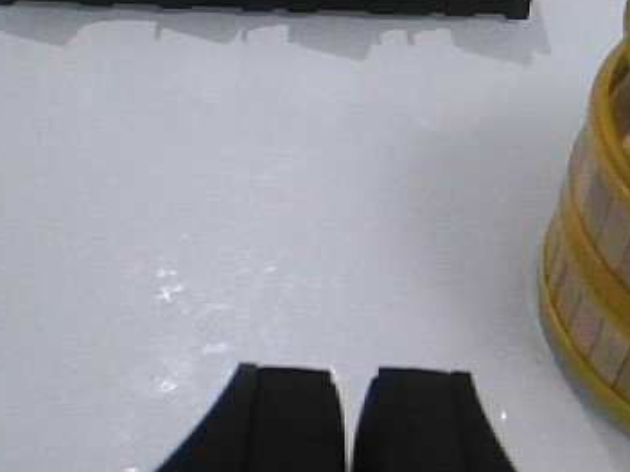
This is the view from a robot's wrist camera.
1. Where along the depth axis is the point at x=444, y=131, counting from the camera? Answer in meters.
0.573 m
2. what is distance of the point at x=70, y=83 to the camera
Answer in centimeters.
60.0 cm
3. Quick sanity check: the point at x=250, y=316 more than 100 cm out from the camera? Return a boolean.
false
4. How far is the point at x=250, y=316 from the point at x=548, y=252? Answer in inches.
6.4 in
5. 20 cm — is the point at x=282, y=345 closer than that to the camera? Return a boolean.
false
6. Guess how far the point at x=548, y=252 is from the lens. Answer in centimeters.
46.8 cm
